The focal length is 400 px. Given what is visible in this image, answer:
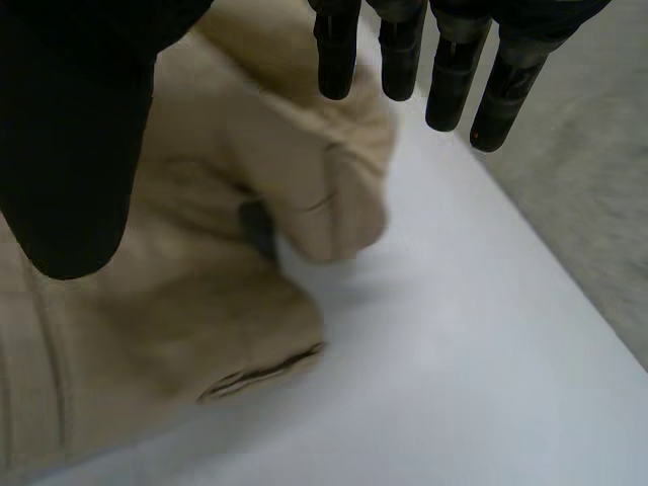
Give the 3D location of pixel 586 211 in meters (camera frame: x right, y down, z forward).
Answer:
(0.339, -0.036, 0.504)

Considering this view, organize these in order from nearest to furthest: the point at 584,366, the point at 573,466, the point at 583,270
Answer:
1. the point at 573,466
2. the point at 584,366
3. the point at 583,270

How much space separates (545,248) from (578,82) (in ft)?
0.71

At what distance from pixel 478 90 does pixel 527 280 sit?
0.33m

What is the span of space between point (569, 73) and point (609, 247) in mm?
230

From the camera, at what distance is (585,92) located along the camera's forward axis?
501mm

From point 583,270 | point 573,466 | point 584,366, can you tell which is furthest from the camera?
point 583,270

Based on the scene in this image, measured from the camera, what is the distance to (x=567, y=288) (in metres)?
0.48

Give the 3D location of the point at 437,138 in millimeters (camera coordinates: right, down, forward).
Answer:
(163, -141, 552)

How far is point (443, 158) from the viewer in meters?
0.51

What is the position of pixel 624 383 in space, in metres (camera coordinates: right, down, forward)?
(0.306, 0.145, 0.398)

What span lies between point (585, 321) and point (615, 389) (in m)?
0.09

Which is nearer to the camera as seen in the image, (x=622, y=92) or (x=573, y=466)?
(x=573, y=466)

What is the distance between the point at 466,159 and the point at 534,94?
12.3 centimetres

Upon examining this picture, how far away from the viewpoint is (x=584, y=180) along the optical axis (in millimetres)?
505

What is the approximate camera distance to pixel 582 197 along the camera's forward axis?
50.6 centimetres

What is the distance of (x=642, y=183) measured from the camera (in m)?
0.46

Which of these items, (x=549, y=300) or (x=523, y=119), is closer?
(x=549, y=300)

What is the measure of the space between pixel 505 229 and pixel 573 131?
0.17m

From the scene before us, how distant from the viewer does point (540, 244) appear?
0.52m

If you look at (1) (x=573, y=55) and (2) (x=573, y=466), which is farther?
(1) (x=573, y=55)

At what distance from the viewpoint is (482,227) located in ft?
1.42

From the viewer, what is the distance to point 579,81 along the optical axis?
1.661 ft
